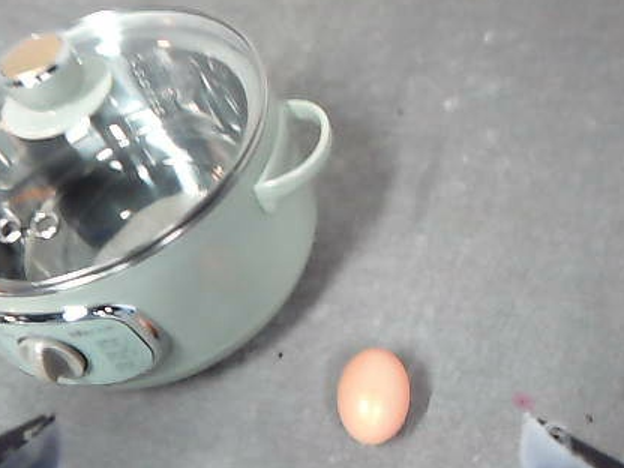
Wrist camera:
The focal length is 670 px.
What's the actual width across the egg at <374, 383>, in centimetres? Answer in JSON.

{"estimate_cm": 4.1}

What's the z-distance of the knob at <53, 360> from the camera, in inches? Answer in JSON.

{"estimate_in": 15.3}

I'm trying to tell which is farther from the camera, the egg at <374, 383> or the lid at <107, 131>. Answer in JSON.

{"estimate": "lid"}

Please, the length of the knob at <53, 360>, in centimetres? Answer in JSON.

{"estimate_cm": 4.0}

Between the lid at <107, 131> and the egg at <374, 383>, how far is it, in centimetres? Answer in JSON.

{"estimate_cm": 26.3}

